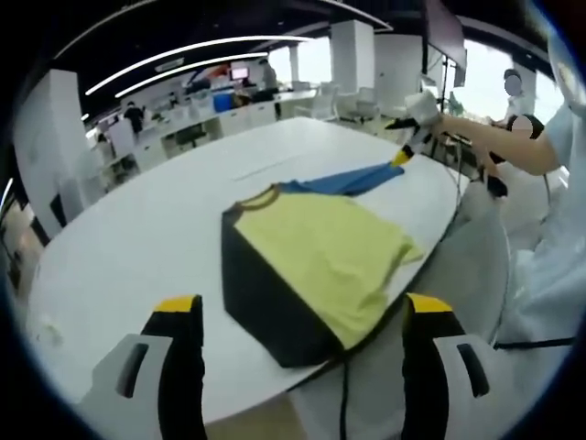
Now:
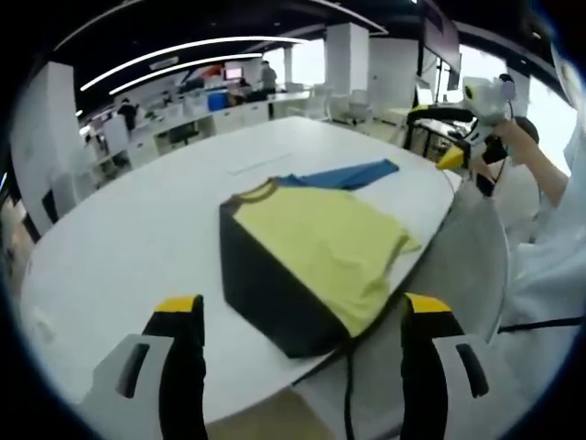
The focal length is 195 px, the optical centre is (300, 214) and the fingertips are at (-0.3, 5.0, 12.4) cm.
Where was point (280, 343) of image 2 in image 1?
[275, 352]
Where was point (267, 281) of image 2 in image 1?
[265, 292]
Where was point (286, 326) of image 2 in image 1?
[280, 336]
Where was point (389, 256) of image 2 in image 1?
[389, 267]
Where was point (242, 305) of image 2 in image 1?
[240, 315]
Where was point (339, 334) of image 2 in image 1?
[333, 346]
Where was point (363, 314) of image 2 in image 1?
[358, 327]
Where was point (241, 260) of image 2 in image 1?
[240, 270]
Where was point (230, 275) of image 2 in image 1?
[230, 285]
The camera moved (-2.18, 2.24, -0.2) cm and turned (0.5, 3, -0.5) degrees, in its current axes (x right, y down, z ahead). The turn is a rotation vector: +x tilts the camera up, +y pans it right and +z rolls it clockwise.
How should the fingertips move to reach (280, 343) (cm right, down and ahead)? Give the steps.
Match in image 1: (275, 352)
Lens distortion: too large to triangulate
Estimated depth ≈ 21.4 cm
Right of the camera ≈ -2.6 cm
Down from the camera ≈ 16.8 cm
From the fingertips = (right, down, depth) - fingertips = (-2.6, 16.8, 21.4) - (-0.3, 5.0, 12.4) = (-2.3, 11.8, 9.0) cm
Is that point where the fingertips would close? no
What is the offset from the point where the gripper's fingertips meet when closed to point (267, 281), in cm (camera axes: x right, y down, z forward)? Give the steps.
Match in image 1: (265, 292)
Lens distortion: too large to triangulate
Estimated depth ≈ 29.4 cm
Right of the camera ≈ -5.2 cm
Down from the camera ≈ 10.6 cm
From the fingertips = (right, down, depth) - fingertips = (-5.2, 10.6, 29.4) - (-0.3, 5.0, 12.4) = (-4.9, 5.6, 17.0) cm
Is that point where the fingertips would close? no
